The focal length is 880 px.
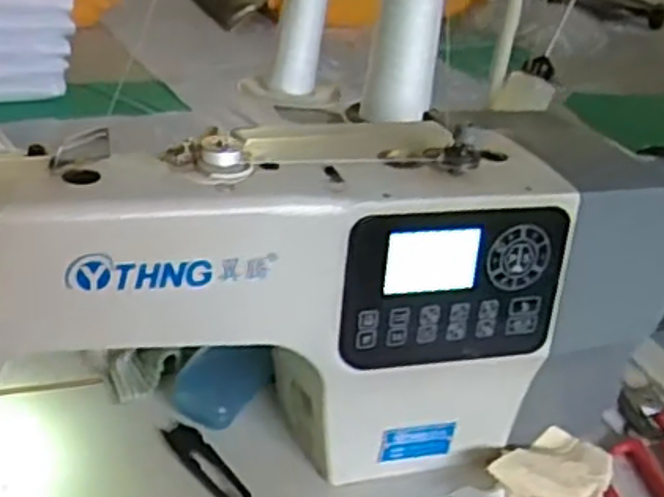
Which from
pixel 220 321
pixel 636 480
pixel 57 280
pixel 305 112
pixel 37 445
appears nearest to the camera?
pixel 57 280

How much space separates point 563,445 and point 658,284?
0.140 meters

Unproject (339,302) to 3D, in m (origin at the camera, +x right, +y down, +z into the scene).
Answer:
(0.005, 0.033, 0.548)

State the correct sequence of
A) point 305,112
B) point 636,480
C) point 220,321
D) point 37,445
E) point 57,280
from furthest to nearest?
point 305,112
point 636,480
point 37,445
point 220,321
point 57,280

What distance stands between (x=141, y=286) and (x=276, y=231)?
0.279ft

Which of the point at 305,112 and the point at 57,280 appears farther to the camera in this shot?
the point at 305,112

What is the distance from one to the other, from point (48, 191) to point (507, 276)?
292 millimetres

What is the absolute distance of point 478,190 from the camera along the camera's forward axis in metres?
0.555

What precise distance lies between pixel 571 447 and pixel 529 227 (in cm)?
20.8

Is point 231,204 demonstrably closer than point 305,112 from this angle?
Yes

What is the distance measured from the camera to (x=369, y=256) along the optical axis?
541 millimetres

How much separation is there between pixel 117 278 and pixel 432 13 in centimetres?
54.7

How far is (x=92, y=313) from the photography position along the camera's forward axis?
50.1 centimetres

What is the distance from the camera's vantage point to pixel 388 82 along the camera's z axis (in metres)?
0.955

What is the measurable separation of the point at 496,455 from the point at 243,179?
0.294 m

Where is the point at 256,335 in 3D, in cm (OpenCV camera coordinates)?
(-4.7, 5.4, 55.1)

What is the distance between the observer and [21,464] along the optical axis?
0.607 m

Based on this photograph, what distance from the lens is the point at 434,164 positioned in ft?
1.868

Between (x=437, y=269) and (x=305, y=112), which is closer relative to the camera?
(x=437, y=269)

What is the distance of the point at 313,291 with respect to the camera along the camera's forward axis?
1.780 ft

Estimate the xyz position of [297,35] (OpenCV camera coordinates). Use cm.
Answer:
(-4.0, -24.2, 100.8)

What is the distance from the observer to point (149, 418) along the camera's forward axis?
661mm

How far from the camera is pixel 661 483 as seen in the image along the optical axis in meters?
0.680
